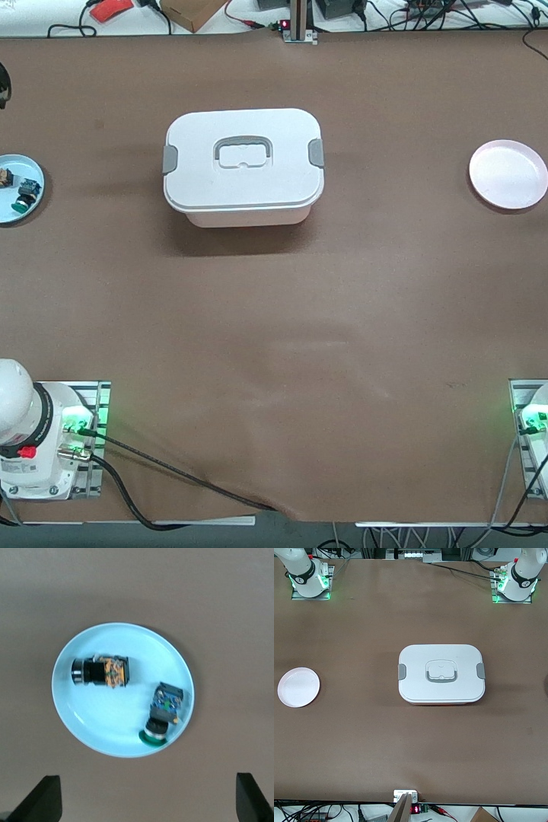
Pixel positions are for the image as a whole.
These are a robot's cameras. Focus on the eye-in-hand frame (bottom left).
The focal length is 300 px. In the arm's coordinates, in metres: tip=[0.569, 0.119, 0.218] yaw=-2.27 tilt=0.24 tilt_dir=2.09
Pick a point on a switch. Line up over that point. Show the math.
Switch: at (103, 672)
Going straight down, the gripper lands at: (175, 663)
Offset right in the image ~ -0.086 m
Offset up in the image ~ -0.004 m
Image right, in the arm's axes = (cos(yaw), sin(yaw)) = (cos(-2.27), sin(-2.27)) = (-0.644, -0.765)
Image up, in the arm's axes = (-sin(yaw), cos(yaw)) = (0.765, -0.644)
Move = offset right * image right + offset up * image up = -0.086 * (-0.644, -0.765) + (-0.004) * (0.765, -0.644) = (0.052, 0.068) m
New position = tip + move = (0.569, 0.119) + (0.052, 0.068) = (0.621, 0.187) m
Length of the move = sqrt(0.052**2 + 0.068**2) = 0.086 m
Lined up before the move (within 0.02 m)? 0.086 >= 0.02, so no
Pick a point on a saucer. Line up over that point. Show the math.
Saucer: at (114, 728)
Going straight down, the gripper lands at: (175, 663)
Offset right in the image ~ -0.086 m
Offset up in the image ~ -0.096 m
Image right, in the arm's axes = (cos(yaw), sin(yaw)) = (cos(-2.27), sin(-2.27)) = (-0.644, -0.765)
Image up, in the arm's axes = (-sin(yaw), cos(yaw)) = (0.765, -0.644)
Move = offset right * image right + offset up * image up = -0.086 * (-0.644, -0.765) + (-0.096) * (0.765, -0.644) = (-0.018, 0.128) m
New position = tip + move = (0.569, 0.119) + (-0.018, 0.128) = (0.551, 0.247) m
Length of the move = sqrt((-0.018)**2 + 0.128**2) = 0.129 m
Lined up before the move (within 0.02 m)? 0.129 >= 0.02, so no
